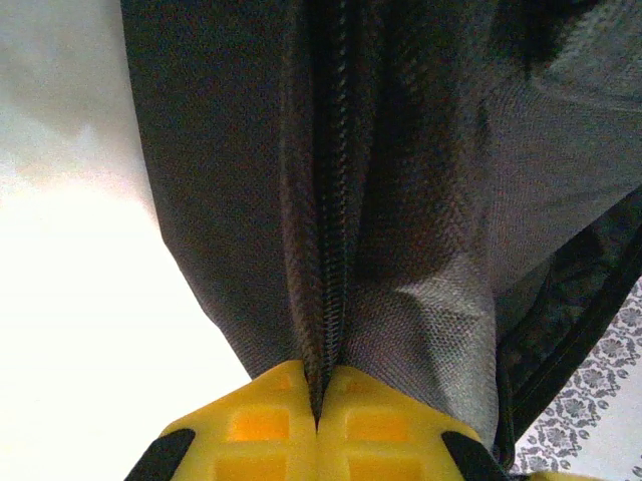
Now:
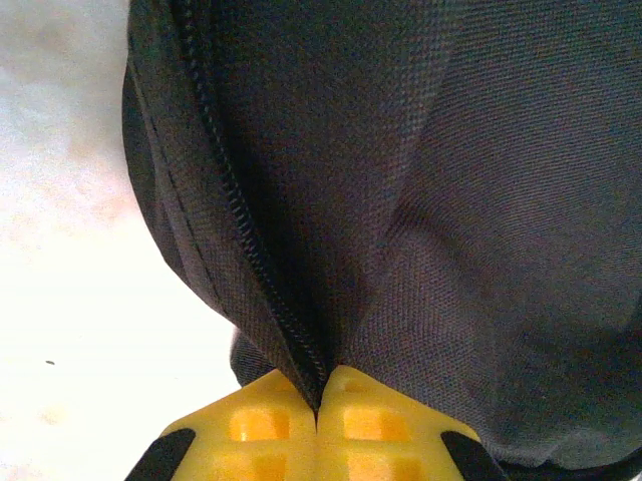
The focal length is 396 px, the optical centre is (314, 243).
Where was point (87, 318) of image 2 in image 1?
out of view
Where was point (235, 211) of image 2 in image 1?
moved
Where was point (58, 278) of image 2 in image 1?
out of view
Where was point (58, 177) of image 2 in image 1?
out of view
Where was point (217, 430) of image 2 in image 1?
on the gripper
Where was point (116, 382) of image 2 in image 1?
out of view
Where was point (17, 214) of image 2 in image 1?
out of view
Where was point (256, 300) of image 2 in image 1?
moved
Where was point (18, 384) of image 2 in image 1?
out of view
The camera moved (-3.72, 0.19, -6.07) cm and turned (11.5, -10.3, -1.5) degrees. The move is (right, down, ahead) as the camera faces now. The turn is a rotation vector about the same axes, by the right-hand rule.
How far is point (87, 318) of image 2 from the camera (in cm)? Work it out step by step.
Match in image 1: out of view, so can't triangulate
Depth: about 16.0 cm
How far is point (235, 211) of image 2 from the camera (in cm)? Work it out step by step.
Match in image 1: it moved, so can't triangulate
Depth: about 7.8 cm
